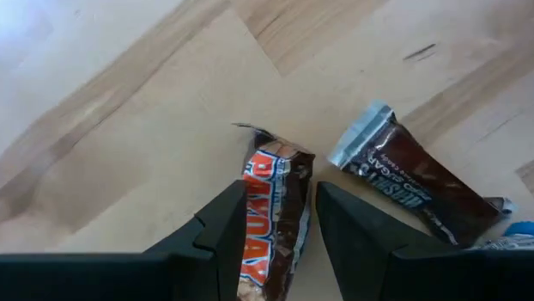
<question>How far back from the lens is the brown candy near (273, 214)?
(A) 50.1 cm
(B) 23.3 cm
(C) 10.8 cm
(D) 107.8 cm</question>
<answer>(C) 10.8 cm</answer>
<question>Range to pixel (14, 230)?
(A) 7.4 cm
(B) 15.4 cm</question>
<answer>(B) 15.4 cm</answer>
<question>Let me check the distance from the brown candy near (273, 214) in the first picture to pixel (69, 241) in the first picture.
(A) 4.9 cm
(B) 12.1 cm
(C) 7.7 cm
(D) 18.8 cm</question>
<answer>(B) 12.1 cm</answer>
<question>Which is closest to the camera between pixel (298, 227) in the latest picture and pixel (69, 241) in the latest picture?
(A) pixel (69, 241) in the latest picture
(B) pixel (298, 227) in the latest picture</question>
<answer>(B) pixel (298, 227) in the latest picture</answer>
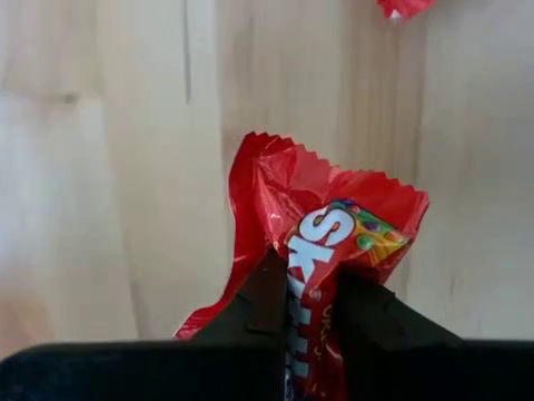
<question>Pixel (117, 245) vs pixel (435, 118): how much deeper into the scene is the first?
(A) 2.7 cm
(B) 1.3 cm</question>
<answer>(A) 2.7 cm</answer>
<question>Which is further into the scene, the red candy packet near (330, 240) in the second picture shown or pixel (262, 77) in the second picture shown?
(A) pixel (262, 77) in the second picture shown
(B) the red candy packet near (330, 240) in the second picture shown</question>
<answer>(A) pixel (262, 77) in the second picture shown</answer>
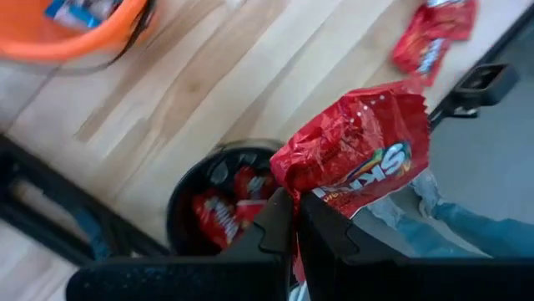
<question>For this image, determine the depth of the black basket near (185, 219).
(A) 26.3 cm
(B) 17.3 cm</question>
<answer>(A) 26.3 cm</answer>
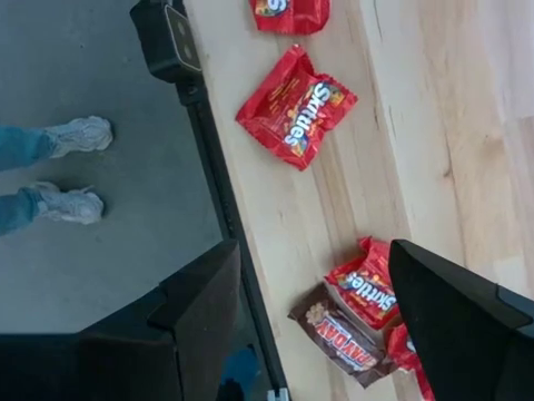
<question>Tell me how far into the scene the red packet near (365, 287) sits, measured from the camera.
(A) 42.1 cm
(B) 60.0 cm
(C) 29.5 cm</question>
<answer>(C) 29.5 cm</answer>
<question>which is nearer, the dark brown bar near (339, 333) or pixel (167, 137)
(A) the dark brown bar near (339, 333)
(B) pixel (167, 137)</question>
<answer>(A) the dark brown bar near (339, 333)</answer>
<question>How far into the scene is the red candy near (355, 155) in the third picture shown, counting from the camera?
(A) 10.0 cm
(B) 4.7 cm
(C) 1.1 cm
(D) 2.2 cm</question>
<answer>(A) 10.0 cm</answer>
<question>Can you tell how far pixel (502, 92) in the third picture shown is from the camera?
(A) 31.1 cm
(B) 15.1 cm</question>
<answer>(A) 31.1 cm</answer>
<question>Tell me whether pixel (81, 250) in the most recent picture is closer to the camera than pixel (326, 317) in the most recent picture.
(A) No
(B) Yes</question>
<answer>(A) No</answer>
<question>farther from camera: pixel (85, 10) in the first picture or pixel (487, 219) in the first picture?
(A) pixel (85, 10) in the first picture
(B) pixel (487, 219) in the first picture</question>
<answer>(A) pixel (85, 10) in the first picture</answer>
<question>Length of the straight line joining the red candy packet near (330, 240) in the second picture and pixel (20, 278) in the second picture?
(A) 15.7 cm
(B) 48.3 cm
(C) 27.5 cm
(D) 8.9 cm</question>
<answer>(A) 15.7 cm</answer>
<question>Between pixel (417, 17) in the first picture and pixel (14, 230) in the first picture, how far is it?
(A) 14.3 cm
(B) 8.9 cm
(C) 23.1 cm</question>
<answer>(C) 23.1 cm</answer>
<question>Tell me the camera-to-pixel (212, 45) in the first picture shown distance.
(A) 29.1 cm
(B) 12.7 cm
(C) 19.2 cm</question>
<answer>(B) 12.7 cm</answer>
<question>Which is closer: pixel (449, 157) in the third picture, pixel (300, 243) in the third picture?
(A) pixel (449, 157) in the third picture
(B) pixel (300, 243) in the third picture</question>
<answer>(B) pixel (300, 243) in the third picture</answer>
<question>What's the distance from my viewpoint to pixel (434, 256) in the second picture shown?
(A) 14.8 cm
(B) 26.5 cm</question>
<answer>(A) 14.8 cm</answer>
